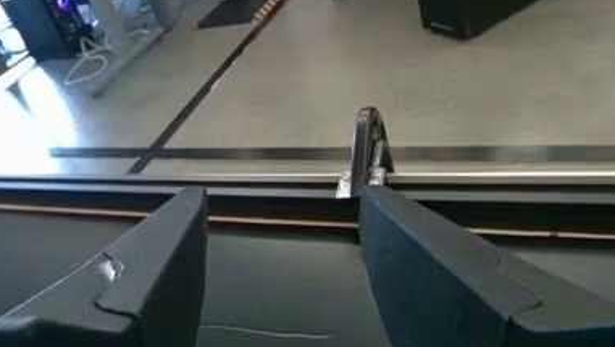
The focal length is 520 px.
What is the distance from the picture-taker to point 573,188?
0.27 metres

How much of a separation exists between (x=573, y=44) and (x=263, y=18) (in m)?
1.67

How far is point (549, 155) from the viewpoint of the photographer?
157.5 cm

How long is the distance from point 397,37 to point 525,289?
242.0 cm

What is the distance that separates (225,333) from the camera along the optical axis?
10.90 inches

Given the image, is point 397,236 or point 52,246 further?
point 52,246

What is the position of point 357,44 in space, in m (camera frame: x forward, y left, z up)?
(2.447, -0.226, 0.604)

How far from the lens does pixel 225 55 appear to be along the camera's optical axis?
2.76 m

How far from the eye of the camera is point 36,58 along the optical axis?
3611 mm

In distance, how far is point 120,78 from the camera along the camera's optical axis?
293.2 centimetres

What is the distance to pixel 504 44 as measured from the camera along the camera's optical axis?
2103mm

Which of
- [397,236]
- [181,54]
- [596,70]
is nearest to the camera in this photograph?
[397,236]

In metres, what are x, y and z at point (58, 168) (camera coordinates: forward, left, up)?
(2.292, 1.135, 0.020)

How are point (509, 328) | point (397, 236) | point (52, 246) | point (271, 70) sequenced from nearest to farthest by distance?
1. point (509, 328)
2. point (397, 236)
3. point (52, 246)
4. point (271, 70)

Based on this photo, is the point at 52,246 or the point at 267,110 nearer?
the point at 52,246

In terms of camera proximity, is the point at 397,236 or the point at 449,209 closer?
the point at 397,236

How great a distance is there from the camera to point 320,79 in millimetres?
2280

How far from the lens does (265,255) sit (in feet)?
1.03

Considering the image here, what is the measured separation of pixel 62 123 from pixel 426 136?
6.315ft

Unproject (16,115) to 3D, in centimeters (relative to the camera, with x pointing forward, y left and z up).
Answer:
(295.4, 174.2, 34.3)

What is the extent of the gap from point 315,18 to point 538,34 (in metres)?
1.15

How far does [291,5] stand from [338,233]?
9.666ft

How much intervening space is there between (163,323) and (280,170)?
70.00 inches
